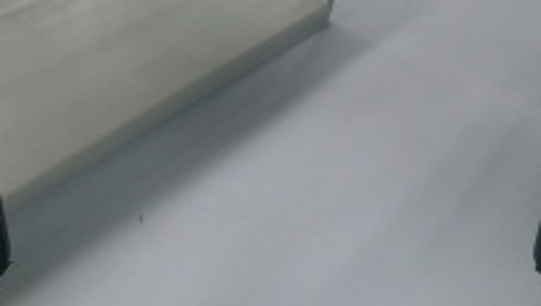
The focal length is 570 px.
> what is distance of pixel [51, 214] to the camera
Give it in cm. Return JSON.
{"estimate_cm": 26.0}
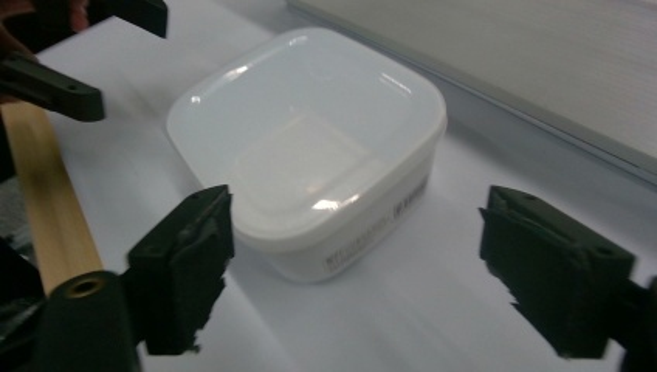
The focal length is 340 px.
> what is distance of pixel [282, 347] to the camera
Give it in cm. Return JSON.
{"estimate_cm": 16.5}
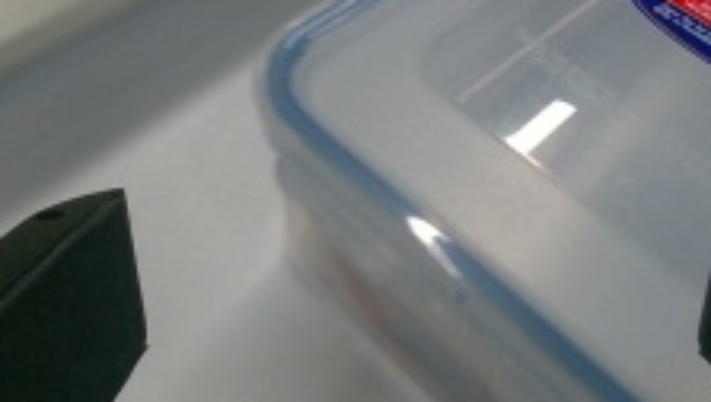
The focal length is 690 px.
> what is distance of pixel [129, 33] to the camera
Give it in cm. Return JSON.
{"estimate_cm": 22.6}
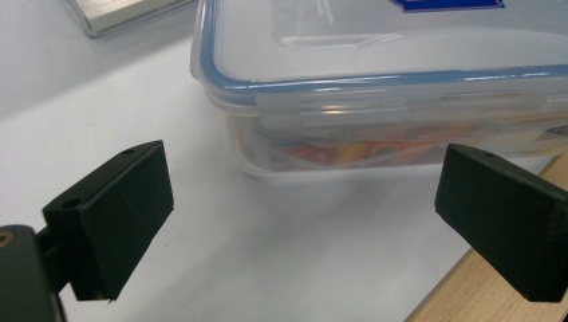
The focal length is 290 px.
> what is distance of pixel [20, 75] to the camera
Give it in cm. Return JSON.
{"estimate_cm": 19.2}
